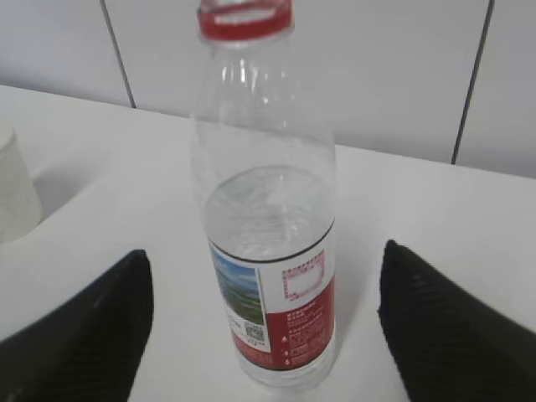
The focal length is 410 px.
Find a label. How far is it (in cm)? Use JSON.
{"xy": [280, 306], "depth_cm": 19.2}
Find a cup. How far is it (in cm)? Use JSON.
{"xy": [21, 208], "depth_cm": 36.8}
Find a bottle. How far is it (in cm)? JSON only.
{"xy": [263, 150], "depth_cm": 15.5}
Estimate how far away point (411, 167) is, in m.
0.40
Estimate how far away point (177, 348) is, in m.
0.28
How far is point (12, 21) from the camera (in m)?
0.56
